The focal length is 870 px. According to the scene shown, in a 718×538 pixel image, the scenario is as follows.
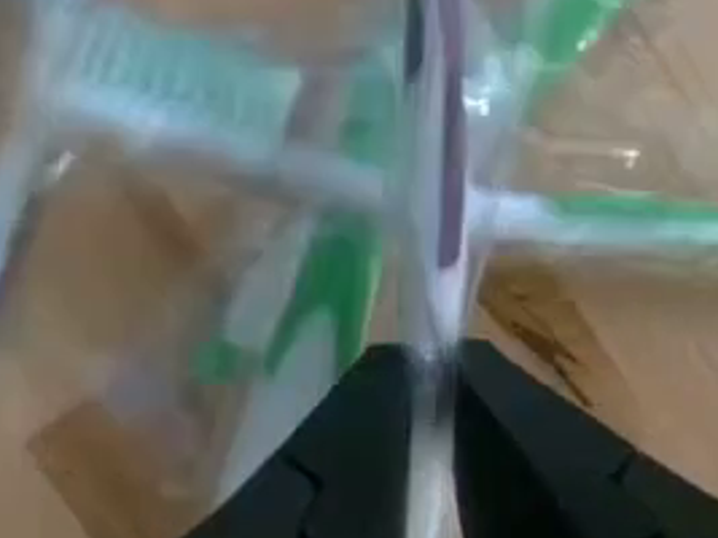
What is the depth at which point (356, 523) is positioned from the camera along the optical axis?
63 mm

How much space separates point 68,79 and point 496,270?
72 mm

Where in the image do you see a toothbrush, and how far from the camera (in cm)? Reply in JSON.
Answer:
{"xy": [426, 63], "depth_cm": 12.9}

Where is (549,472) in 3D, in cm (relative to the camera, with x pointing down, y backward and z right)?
(1.6, -7.1, 1.5)

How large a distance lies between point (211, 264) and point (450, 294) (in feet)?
0.124

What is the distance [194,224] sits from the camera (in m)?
0.137

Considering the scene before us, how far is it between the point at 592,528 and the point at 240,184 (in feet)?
0.283

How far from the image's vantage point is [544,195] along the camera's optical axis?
0.134 meters

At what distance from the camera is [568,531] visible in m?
0.064

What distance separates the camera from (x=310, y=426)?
0.080 m

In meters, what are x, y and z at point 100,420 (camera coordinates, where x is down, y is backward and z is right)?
(0.025, -0.143, -0.042)

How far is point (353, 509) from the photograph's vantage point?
65 mm

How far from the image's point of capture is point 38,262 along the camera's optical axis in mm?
138

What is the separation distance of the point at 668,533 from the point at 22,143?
110 millimetres

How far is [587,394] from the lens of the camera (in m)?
0.140
